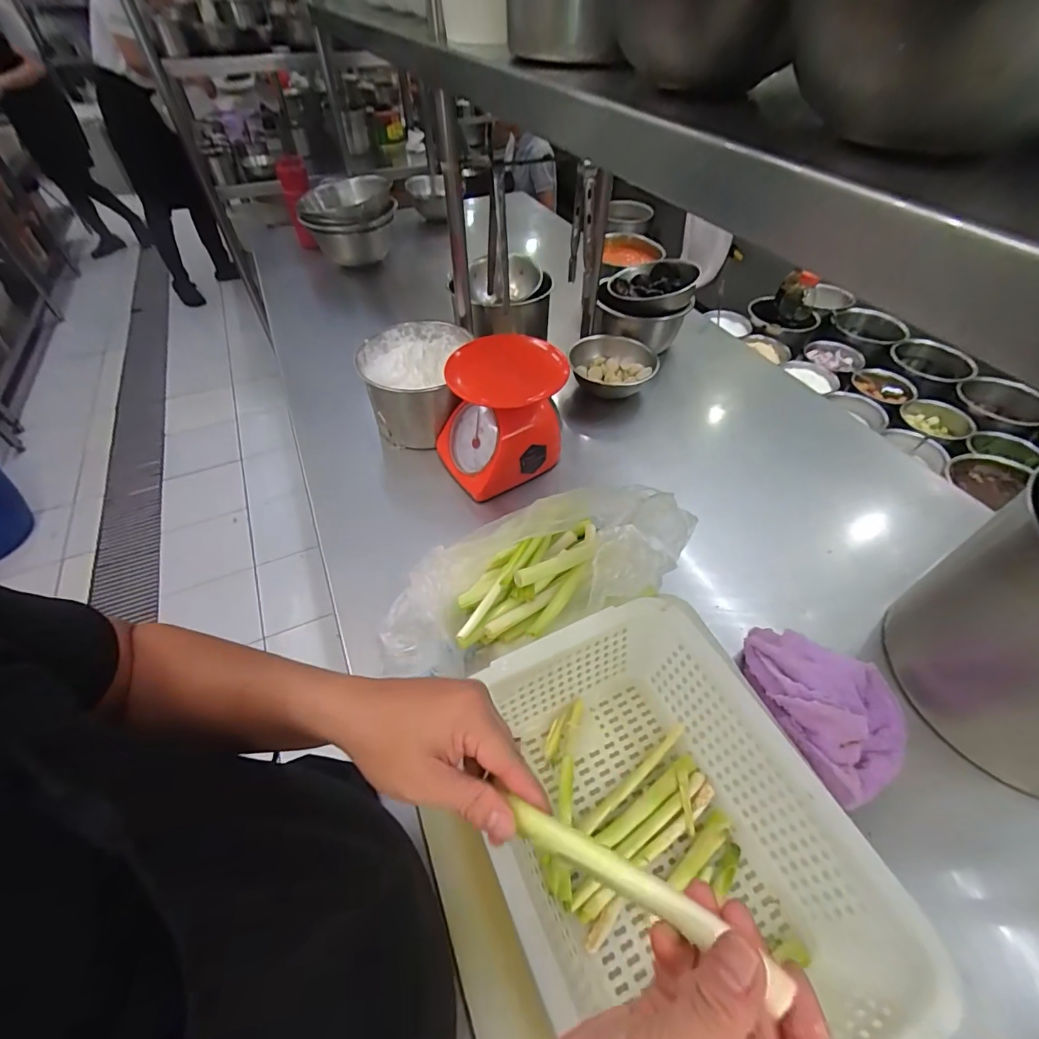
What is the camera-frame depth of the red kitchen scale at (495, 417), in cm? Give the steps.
Edges: (499, 333), (499, 495)
Physical span across the view ≈ 23.5 cm
Apparent span = 495 − 333 = 162 px
Focal length ≈ 470 px
Distance from the camera = focal length × physical span / apparent span = 470 × 23.5 / 162 = 68.2 cm
